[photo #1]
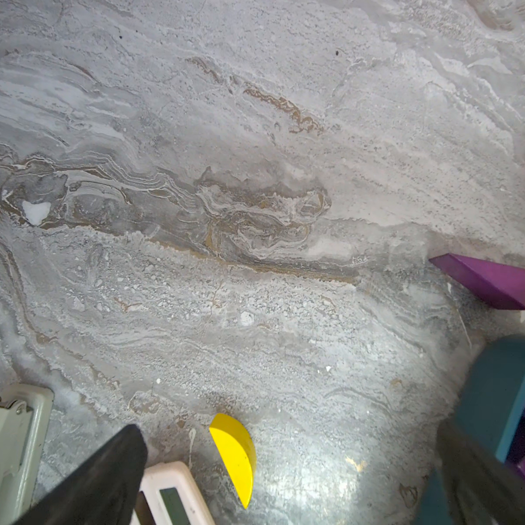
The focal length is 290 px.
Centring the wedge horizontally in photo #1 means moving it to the left.
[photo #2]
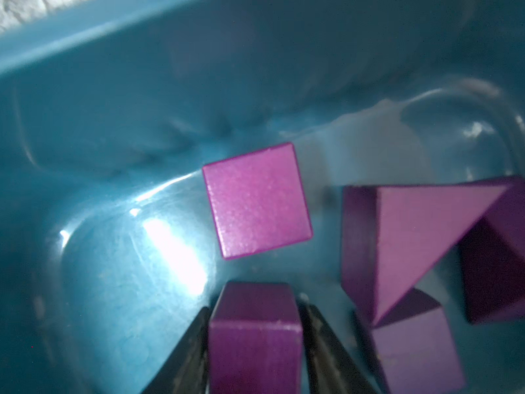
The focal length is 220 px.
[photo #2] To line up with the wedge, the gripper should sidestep right.
